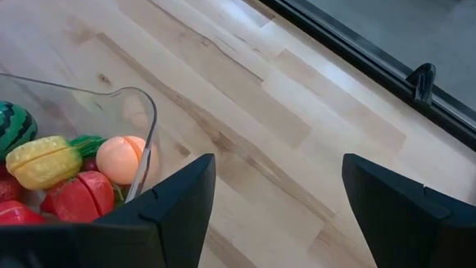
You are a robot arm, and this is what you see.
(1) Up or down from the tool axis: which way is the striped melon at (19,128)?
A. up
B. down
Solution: B
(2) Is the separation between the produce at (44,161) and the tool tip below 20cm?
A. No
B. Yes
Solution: A
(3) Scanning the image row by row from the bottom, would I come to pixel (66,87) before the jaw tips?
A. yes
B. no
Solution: B
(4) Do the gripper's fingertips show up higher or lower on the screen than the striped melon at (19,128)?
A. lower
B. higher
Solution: A
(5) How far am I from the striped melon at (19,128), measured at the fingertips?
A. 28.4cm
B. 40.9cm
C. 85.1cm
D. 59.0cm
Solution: A
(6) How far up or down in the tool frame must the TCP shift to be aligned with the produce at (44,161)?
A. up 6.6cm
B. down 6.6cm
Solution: B
